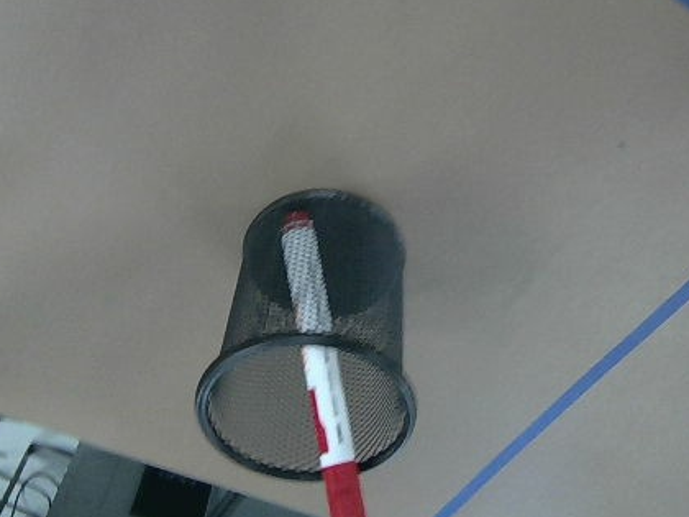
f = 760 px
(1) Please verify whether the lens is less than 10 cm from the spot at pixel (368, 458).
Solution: no
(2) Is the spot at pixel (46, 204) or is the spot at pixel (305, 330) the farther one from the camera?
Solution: The spot at pixel (46, 204), by depth.
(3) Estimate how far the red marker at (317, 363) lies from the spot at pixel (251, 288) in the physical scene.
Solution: It comes to 5.2 cm.
